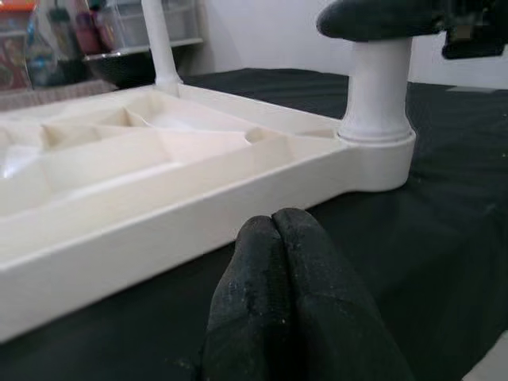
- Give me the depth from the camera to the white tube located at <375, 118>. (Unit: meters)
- around 0.220 meters
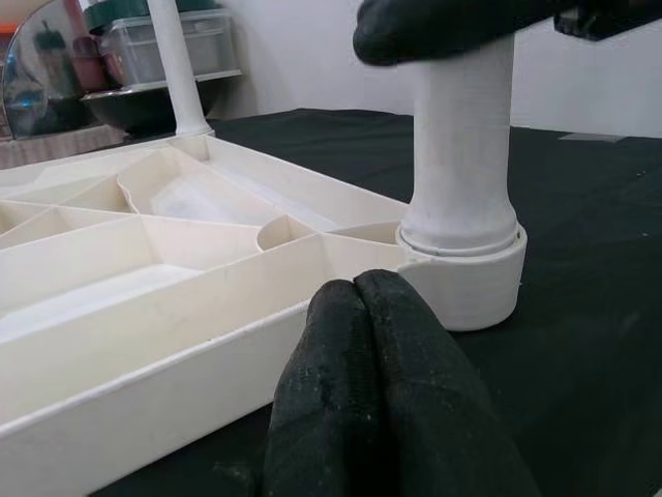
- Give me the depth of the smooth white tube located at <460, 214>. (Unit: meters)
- around 0.175 meters
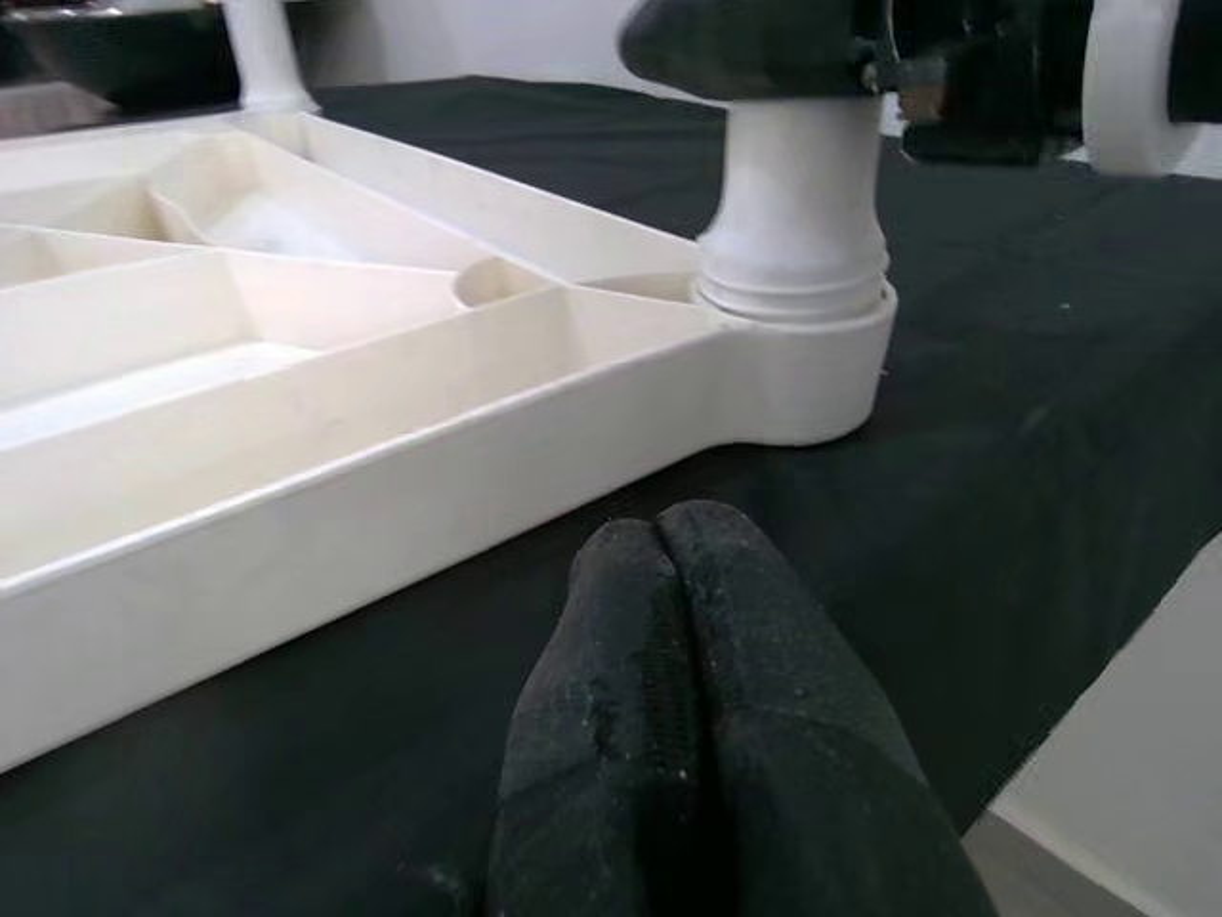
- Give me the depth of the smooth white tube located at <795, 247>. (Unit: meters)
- around 0.181 meters
